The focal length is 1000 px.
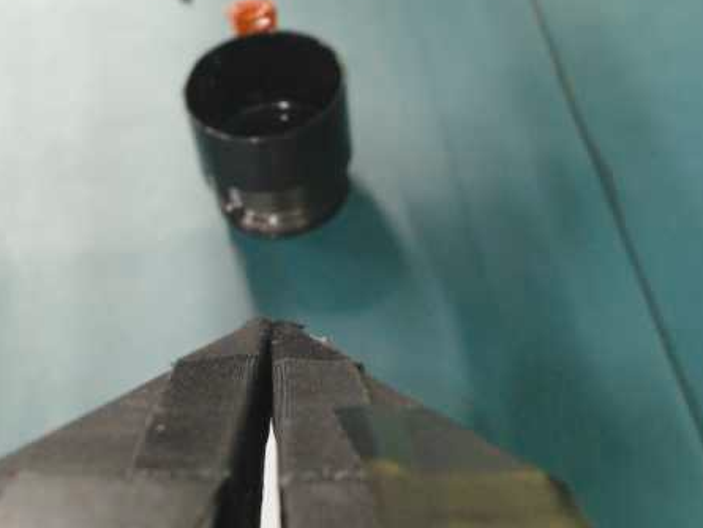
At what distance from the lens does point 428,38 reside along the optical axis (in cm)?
55.2

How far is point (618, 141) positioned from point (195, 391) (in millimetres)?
430

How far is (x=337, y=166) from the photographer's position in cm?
44.3

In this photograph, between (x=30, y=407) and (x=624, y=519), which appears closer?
(x=624, y=519)

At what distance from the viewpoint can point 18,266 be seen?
0.47 metres

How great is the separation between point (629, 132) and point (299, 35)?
168mm

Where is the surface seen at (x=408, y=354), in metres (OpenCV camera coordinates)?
(0.024, 0.038, 0.415)

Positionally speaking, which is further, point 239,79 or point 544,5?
point 544,5

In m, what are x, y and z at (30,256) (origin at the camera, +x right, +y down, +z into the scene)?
(-0.153, -0.004, 0.470)

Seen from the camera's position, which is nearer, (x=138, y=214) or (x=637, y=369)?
(x=637, y=369)

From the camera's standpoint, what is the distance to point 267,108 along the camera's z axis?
491mm

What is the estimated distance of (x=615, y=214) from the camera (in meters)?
0.46

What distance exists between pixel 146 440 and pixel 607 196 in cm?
41.4

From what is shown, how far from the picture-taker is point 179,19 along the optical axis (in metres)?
0.58

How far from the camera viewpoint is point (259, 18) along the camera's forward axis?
472 millimetres

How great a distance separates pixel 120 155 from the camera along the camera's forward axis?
51.1 cm

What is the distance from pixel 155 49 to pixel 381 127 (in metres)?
0.15

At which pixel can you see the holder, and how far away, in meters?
[267,120], 0.490 meters
